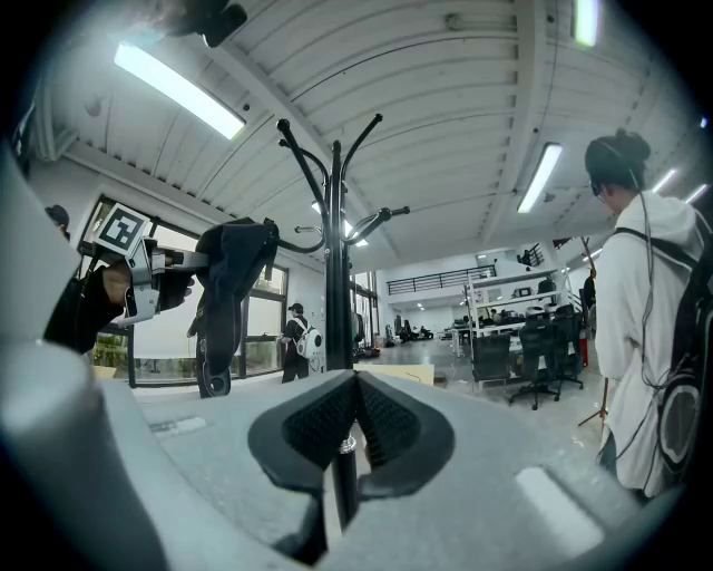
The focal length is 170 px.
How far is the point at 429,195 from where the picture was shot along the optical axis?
2.052 m

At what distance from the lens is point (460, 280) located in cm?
481.8

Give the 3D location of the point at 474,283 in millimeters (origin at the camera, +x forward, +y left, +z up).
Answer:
(2624, -2022, 63)

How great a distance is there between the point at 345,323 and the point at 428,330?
17.797 ft

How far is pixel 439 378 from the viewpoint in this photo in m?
2.896

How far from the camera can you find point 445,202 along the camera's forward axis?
2162mm

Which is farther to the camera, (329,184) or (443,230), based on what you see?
(443,230)

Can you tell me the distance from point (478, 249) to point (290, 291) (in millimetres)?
4169

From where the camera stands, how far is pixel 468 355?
3.835 m

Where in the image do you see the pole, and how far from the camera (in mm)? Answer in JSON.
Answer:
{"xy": [337, 279], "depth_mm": 308}

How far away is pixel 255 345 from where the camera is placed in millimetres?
2753

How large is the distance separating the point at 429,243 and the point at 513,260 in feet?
13.230

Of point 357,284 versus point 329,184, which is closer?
point 329,184

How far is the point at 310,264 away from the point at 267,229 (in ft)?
11.957

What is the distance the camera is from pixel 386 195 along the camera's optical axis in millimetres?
2067

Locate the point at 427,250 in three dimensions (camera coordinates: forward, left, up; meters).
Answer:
(3.533, -1.513, 0.822)

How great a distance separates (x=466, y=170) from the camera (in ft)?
5.155

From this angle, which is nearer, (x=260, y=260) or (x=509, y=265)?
(x=260, y=260)
